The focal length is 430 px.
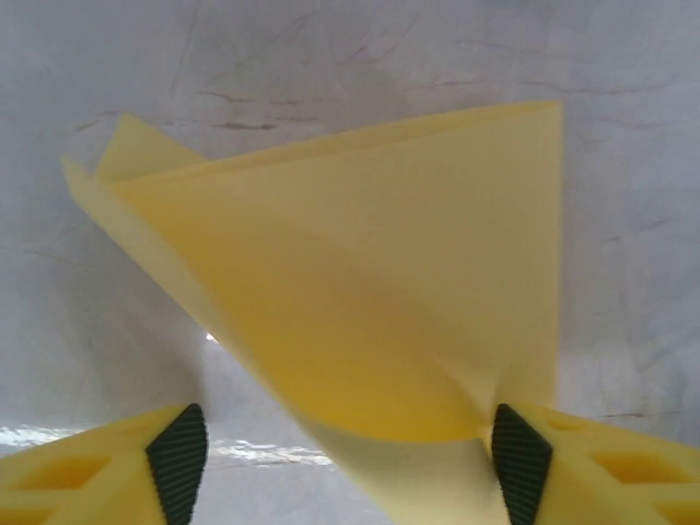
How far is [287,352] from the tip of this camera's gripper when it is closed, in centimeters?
2.1

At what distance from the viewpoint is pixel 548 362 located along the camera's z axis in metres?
0.104

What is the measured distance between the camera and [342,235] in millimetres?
82

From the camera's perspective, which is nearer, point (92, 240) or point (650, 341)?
point (92, 240)

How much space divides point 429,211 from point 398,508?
82mm

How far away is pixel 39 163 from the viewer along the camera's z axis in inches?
2.81

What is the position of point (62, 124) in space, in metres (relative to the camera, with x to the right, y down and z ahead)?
(-0.046, -0.023, 0.070)

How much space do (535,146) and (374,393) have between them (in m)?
0.062

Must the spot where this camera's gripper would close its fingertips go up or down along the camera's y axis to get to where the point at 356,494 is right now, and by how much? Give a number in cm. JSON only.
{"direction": "down", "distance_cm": 2.8}

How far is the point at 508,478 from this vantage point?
0.277 ft

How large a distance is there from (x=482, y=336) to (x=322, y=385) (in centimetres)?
3.7

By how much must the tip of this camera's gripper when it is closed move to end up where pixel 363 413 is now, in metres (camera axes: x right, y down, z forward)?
(0.004, 0.000, 0.007)

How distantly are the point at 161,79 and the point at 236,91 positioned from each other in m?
0.012

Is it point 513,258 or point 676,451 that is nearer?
point 676,451

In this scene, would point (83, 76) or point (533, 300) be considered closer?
point (83, 76)

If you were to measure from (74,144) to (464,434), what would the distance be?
102mm

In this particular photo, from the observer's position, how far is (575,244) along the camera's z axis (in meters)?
0.092

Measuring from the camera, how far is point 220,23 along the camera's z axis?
67 millimetres

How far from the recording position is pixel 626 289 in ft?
0.325

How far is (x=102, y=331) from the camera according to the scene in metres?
0.086

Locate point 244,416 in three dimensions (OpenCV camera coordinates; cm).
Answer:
(-2.3, 3.5, 9.9)

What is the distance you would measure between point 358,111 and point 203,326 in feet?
0.171

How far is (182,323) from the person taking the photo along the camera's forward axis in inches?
3.44

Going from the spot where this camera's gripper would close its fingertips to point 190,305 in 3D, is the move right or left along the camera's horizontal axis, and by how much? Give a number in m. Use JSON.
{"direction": "left", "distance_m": 0.031}

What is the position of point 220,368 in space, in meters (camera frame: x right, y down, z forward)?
(-0.027, 0.023, 0.093)
